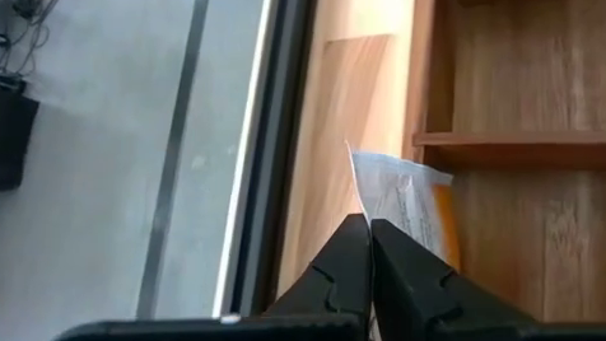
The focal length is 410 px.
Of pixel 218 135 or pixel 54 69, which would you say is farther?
pixel 54 69

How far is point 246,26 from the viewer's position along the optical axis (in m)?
1.528

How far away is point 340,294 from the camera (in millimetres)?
66

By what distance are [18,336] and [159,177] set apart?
1033mm

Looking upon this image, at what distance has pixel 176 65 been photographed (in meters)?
1.728

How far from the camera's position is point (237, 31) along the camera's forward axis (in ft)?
5.095

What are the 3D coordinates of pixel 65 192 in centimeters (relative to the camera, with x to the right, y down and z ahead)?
(-108.3, 10.1, 197.2)

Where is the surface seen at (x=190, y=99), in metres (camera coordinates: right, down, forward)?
(-0.433, -0.274, 1.630)

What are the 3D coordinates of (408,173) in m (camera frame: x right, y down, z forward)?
(0.033, 0.001, 0.128)

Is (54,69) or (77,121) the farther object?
(54,69)

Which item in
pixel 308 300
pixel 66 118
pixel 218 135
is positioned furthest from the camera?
pixel 66 118

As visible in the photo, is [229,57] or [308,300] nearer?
[308,300]

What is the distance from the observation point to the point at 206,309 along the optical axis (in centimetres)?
135.5

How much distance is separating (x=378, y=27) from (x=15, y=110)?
2.500 meters

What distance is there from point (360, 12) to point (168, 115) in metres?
1.577

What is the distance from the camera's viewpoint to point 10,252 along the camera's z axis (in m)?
2.098

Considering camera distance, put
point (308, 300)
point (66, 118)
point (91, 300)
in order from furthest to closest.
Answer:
1. point (66, 118)
2. point (91, 300)
3. point (308, 300)

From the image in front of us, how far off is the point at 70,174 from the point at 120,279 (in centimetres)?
63.9

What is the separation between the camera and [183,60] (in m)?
1.708

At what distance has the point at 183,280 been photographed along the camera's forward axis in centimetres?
144.9

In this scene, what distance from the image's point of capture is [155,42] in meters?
1.841

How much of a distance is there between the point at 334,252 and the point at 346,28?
6.75 inches

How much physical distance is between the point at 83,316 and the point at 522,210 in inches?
75.50
